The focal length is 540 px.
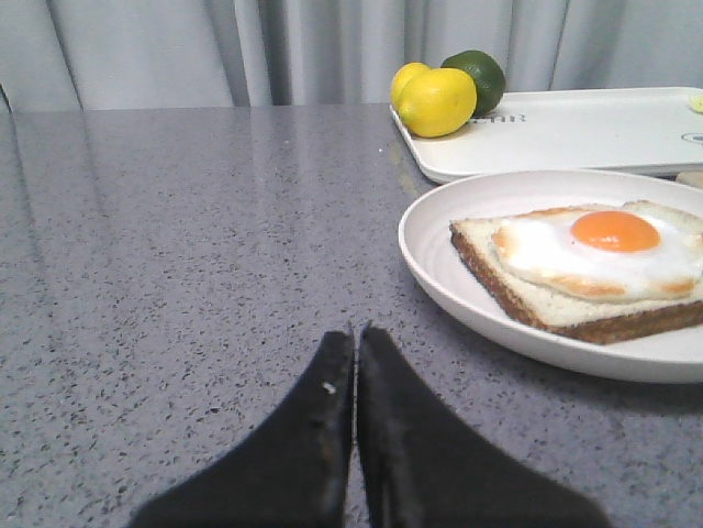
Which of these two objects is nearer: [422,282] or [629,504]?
[629,504]

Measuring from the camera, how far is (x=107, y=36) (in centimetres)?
64.1

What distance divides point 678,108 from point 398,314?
51.3 cm

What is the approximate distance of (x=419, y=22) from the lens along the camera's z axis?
0.692m

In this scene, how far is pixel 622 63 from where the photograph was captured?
736mm

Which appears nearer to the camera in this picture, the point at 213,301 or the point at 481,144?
the point at 213,301

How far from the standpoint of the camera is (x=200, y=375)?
0.227m

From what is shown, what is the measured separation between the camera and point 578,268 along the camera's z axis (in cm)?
24.7

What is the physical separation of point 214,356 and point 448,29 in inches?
22.41

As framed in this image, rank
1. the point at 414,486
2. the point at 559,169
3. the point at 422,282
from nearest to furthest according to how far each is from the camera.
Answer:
the point at 414,486 < the point at 422,282 < the point at 559,169

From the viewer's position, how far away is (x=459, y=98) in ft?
1.656

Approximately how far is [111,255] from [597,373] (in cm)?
27.2

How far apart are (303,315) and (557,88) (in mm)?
580

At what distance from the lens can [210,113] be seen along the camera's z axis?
0.645 metres

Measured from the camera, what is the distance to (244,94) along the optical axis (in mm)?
697

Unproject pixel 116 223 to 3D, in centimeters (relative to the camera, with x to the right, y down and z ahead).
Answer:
(-16.1, -1.1, 37.1)

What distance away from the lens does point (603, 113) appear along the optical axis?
0.590 meters

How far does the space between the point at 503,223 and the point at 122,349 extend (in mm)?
197

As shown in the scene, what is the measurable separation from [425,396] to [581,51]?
712 millimetres

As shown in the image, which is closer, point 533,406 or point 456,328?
point 533,406

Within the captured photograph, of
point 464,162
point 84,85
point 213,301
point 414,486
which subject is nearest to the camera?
point 414,486

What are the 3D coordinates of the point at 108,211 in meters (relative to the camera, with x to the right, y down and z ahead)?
(-0.176, -0.020, 0.392)

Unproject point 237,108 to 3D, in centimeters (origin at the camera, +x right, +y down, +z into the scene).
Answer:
(-14.1, -16.2, 66.7)
